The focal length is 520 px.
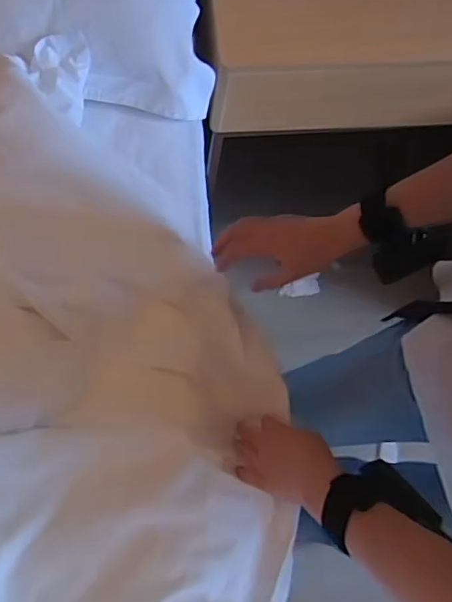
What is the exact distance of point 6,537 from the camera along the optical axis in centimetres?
51.6

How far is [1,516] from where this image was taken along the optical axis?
0.520 meters

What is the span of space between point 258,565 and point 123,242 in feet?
1.186

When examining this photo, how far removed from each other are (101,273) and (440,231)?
0.347 meters

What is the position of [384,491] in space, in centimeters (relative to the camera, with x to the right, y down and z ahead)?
(13.3, 16.5, 51.7)

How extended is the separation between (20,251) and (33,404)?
0.550 ft

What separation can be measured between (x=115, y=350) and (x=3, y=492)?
0.187 m

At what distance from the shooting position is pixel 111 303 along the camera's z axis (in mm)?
597

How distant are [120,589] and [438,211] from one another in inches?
18.18

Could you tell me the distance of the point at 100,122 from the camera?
78.0 centimetres

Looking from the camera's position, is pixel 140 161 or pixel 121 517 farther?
pixel 140 161

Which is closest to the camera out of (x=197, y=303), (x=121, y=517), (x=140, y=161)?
(x=121, y=517)

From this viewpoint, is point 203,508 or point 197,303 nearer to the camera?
point 203,508

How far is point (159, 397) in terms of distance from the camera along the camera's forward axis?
610 mm

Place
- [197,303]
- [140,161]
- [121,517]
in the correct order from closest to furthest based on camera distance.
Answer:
1. [121,517]
2. [197,303]
3. [140,161]

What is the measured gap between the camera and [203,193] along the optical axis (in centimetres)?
80.9

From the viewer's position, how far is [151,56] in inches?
29.89

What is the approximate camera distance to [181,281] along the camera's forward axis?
62.2cm

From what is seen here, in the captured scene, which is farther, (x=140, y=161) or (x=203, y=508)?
(x=140, y=161)

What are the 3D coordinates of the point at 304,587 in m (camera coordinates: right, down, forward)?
(0.148, 0.602, 1.234)

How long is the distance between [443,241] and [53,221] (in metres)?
0.400

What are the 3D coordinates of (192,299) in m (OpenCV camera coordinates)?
(-0.045, -0.005, 0.626)

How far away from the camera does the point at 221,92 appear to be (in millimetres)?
879
